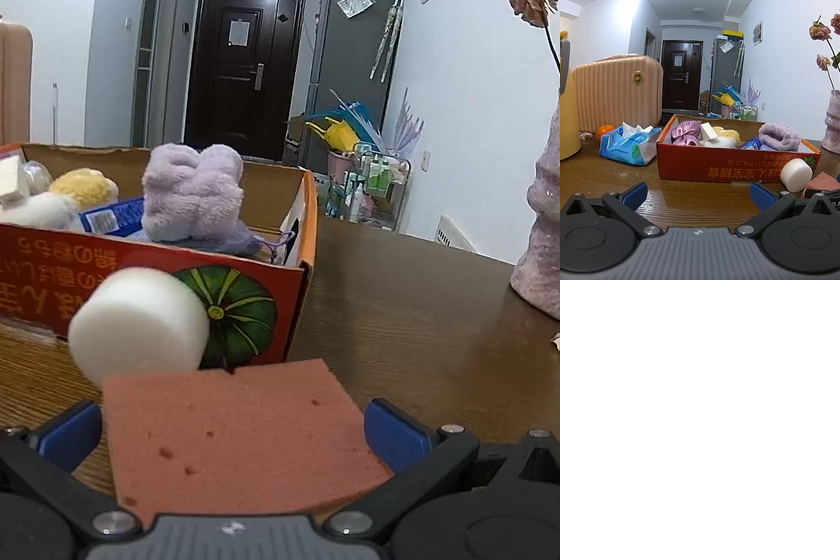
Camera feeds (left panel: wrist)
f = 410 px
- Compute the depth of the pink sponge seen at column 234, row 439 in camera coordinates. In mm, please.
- Around 131 millimeters
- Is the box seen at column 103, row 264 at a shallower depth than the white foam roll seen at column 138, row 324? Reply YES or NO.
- NO
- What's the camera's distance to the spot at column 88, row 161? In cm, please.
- Around 38.0 centimeters
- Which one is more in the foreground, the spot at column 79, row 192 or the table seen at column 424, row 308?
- The spot at column 79, row 192
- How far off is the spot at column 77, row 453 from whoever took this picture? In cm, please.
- Around 10.4 centimeters
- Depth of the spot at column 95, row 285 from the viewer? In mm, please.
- Around 185 millimeters
